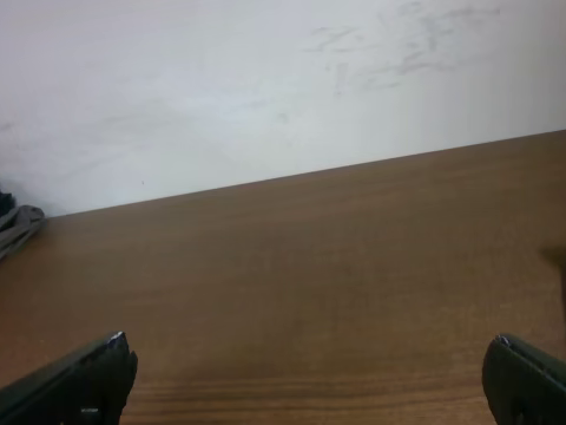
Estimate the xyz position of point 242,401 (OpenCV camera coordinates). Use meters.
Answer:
(-0.030, 0.142, 0.289)

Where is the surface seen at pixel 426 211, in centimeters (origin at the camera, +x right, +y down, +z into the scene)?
(17.1, -0.1, 44.6)

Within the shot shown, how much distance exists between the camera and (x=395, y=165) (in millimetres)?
576

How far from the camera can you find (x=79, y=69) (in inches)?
23.04

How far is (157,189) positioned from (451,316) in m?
0.529

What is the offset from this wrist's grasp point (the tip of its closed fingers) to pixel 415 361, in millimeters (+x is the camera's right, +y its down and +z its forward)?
(93, 77, 184)

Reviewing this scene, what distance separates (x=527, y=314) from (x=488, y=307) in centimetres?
2.8

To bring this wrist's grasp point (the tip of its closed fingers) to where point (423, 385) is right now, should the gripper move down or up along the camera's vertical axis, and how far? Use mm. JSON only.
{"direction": "down", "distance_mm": 87}

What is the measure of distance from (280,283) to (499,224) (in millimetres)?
241

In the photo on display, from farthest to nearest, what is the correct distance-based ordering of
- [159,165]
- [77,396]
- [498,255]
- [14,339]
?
[159,165], [14,339], [498,255], [77,396]

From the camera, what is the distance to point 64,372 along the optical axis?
0.073 m

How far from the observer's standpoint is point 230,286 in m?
0.416

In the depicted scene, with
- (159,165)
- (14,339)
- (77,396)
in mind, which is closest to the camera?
(77,396)

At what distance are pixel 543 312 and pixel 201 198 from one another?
50.2 cm

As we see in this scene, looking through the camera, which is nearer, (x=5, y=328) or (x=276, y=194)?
(x=5, y=328)

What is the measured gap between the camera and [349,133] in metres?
0.589

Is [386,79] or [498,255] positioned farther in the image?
[386,79]

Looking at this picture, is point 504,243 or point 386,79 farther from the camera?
point 386,79

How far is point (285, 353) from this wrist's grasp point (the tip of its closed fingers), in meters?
0.238

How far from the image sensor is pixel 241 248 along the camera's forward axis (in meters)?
0.476

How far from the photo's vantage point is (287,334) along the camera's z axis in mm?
334

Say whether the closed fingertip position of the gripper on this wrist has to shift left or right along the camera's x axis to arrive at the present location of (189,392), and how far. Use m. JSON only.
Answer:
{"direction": "left", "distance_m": 0.080}

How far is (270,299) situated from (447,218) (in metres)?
0.218

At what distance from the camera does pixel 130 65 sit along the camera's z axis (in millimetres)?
573

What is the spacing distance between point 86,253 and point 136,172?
0.162 meters

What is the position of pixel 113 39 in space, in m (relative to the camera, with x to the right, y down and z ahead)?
(-0.240, -0.246, 0.557)

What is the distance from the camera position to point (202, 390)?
30.7cm
